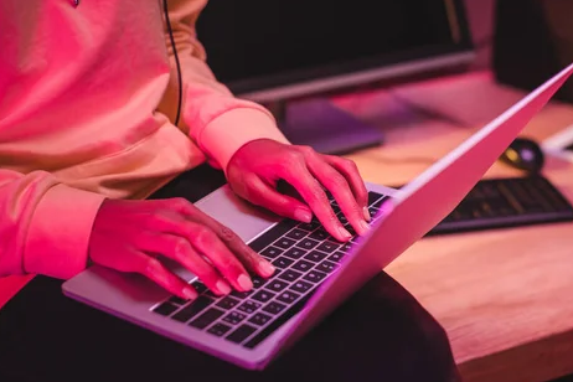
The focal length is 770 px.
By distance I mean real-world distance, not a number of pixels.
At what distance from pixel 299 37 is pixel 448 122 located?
296 millimetres

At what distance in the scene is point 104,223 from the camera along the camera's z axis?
68 centimetres

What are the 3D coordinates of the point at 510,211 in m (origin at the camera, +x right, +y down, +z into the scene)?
(0.27, 0.03, 0.93)

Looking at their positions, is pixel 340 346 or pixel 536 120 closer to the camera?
pixel 340 346

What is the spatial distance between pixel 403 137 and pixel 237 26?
0.31 meters

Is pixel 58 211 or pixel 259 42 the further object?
pixel 259 42

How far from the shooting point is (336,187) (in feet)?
2.45

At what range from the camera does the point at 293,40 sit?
1.16m

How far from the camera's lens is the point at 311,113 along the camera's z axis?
129cm

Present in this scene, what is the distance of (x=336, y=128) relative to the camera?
121cm

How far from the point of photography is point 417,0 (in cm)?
124

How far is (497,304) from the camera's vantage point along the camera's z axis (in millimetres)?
769

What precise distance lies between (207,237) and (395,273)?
0.27 m

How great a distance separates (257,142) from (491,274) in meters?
0.29

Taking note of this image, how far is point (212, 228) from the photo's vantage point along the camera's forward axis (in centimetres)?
65

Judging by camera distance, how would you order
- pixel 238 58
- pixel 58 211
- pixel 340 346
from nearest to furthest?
pixel 340 346
pixel 58 211
pixel 238 58

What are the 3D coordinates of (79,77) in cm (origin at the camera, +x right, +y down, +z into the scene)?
(-21, -12, 80)

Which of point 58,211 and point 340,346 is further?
point 58,211

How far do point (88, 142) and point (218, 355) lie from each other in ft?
1.07

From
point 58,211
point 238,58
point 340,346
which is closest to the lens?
point 340,346

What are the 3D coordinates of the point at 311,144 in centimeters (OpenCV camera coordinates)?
(4, -7, 118)

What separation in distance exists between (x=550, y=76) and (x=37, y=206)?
0.99m

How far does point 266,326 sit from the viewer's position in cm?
59
